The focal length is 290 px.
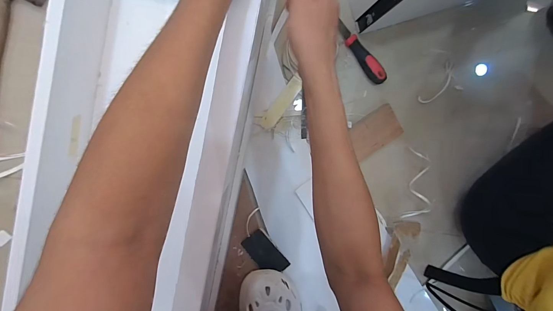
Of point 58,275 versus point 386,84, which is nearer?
point 58,275

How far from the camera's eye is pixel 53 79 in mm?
390

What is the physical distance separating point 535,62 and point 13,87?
1026mm

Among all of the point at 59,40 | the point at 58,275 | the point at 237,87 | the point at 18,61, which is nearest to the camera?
the point at 58,275

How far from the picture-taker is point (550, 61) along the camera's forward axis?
61.8 cm

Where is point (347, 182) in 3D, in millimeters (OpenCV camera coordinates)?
(77, 30, 317)

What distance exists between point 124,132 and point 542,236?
0.574m

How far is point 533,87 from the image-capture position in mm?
629

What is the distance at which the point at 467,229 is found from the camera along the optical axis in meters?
0.583

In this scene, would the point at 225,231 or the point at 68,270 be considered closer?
the point at 68,270

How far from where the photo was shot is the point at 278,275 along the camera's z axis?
0.545m

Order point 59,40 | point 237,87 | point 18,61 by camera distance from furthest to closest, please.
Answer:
point 18,61 → point 59,40 → point 237,87

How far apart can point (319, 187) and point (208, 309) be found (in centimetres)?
33.9

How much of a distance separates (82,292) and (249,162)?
0.415 m

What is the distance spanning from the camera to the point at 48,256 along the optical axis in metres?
0.147

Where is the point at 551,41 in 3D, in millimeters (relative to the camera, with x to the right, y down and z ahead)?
(589, -245, 621)

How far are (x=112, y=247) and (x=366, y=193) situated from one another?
25.4 centimetres

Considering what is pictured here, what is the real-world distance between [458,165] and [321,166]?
45.0cm

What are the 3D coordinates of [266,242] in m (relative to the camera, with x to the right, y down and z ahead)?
(-0.019, 0.169, 0.561)

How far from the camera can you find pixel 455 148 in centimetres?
61.8

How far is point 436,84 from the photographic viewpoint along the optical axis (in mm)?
586

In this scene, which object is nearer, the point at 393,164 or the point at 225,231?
the point at 225,231

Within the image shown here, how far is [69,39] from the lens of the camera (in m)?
0.405
